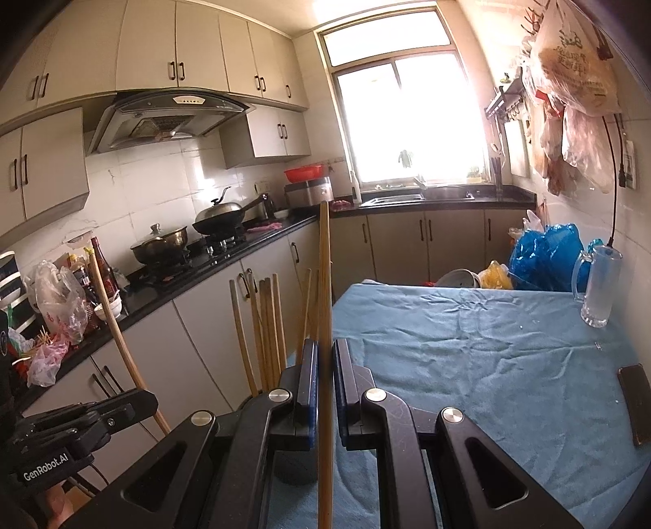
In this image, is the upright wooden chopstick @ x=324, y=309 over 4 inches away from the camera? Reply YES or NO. YES
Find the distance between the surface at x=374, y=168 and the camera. about 78.2 inches
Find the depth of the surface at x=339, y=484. about 8.2 inches
